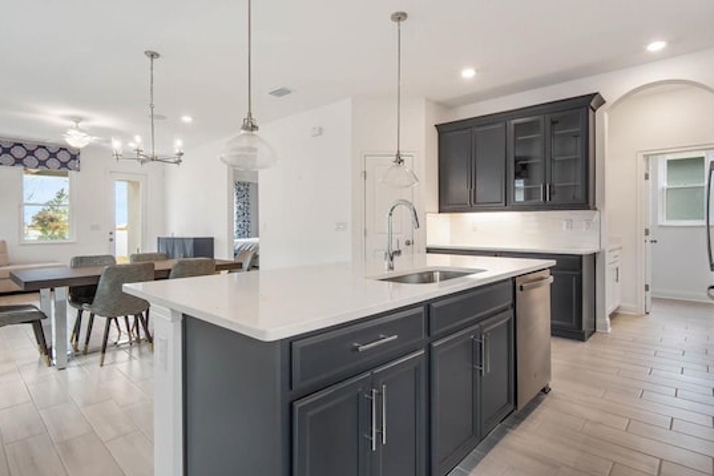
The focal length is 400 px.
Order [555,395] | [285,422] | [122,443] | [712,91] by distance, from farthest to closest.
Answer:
[712,91] > [555,395] > [122,443] > [285,422]

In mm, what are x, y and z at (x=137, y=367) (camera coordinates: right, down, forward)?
(-1774, 1046, 3238)

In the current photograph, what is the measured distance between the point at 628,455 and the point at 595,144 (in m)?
3.16

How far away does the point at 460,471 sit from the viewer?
1908mm

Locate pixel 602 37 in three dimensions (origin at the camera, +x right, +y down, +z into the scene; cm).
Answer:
(206, -168, 330)

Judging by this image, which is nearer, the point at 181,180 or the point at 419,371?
the point at 419,371

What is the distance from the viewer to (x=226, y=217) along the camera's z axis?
7.20 metres

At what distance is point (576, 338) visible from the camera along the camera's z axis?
392cm

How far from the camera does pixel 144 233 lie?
8711 mm

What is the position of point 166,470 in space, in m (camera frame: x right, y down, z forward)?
(-0.73, 0.89, 1.55)

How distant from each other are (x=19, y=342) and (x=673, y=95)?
303 inches

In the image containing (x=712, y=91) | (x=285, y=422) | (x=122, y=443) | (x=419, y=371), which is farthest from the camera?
(x=712, y=91)

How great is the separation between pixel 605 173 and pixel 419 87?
86.2 inches

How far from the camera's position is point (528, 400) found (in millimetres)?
2425

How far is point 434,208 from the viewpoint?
16.7 feet

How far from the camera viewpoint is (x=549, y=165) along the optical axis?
424cm

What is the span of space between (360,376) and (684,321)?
5.02 m

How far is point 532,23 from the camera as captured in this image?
3054mm

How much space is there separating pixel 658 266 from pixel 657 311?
1.25m

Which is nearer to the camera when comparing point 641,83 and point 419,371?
point 419,371

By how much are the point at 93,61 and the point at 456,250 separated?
426 centimetres

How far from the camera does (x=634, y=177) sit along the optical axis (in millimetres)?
4943
